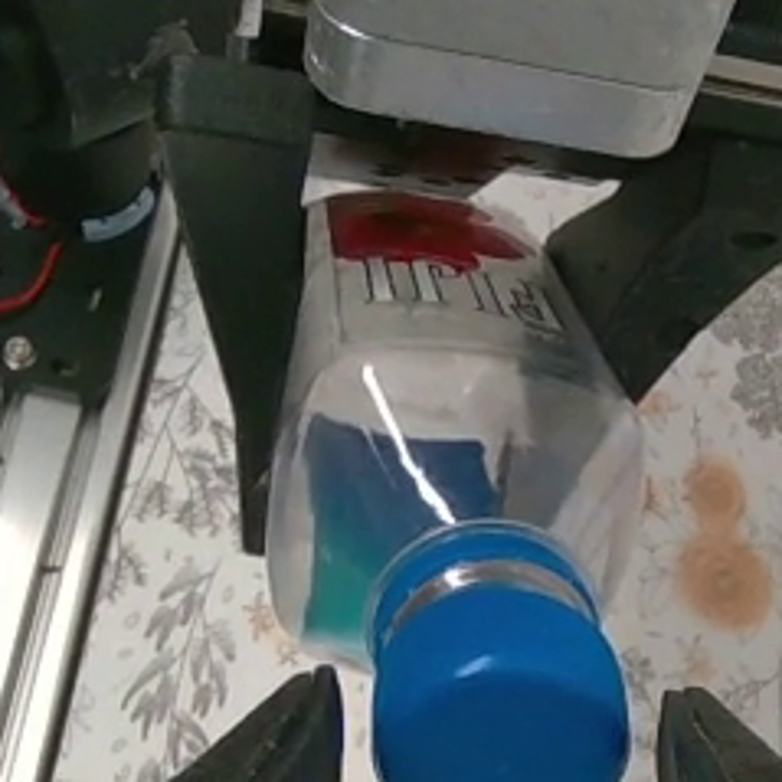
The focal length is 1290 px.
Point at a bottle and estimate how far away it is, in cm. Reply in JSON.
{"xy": [459, 453], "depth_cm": 18.2}
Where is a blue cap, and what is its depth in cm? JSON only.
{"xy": [502, 718], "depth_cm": 14.3}
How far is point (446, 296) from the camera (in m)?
0.201
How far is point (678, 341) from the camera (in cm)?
22.9
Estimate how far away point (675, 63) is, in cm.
13.2
